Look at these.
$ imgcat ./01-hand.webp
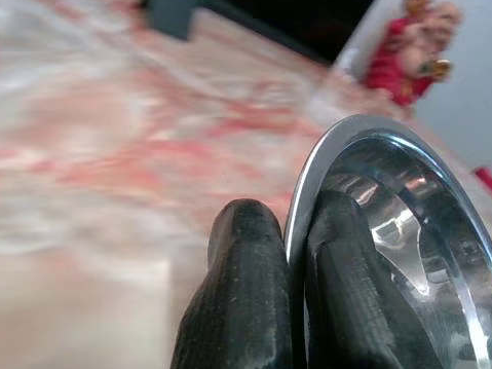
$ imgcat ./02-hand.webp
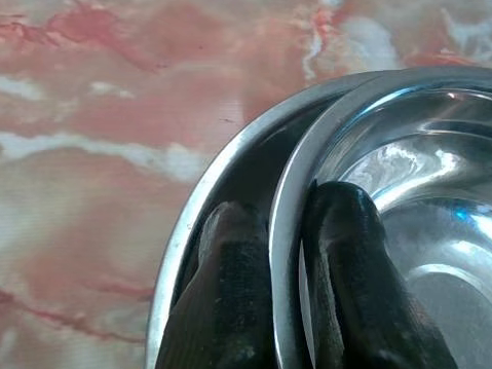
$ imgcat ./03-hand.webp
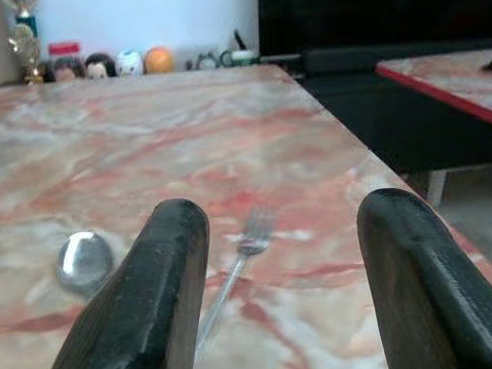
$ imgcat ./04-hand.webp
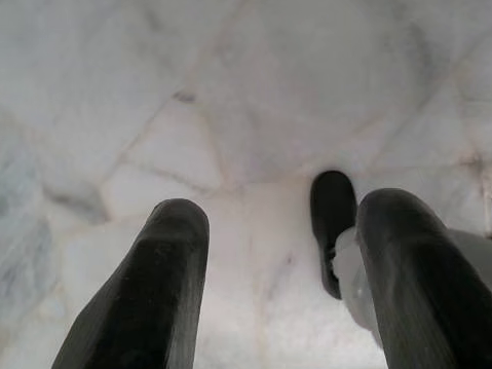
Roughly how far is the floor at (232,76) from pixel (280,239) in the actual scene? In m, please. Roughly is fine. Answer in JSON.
{"answer_m": 0.27}

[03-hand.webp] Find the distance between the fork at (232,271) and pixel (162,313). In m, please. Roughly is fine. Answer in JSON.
{"answer_m": 0.26}

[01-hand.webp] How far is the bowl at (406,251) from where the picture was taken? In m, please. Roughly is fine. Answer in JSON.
{"answer_m": 0.17}

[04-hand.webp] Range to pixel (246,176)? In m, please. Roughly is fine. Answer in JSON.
{"answer_m": 0.66}

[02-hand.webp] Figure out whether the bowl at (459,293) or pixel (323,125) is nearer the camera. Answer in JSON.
{"answer": "pixel (323,125)"}

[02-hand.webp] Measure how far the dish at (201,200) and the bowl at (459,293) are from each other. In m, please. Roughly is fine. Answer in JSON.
{"answer_m": 0.09}

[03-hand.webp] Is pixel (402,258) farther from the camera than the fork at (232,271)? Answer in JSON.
{"answer": false}

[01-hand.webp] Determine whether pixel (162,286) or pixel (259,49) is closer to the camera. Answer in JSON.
{"answer": "pixel (162,286)"}

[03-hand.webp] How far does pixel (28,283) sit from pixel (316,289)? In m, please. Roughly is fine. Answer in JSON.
{"answer_m": 0.22}

